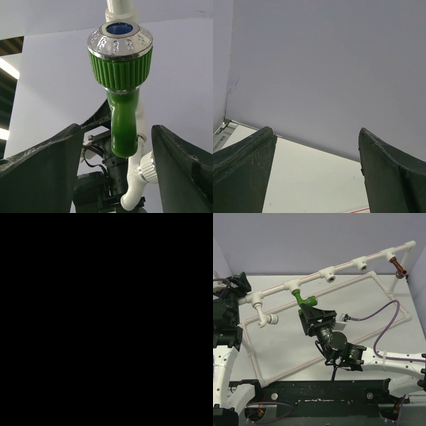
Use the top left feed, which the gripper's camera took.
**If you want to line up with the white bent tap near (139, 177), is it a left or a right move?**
Right, judging by the image.

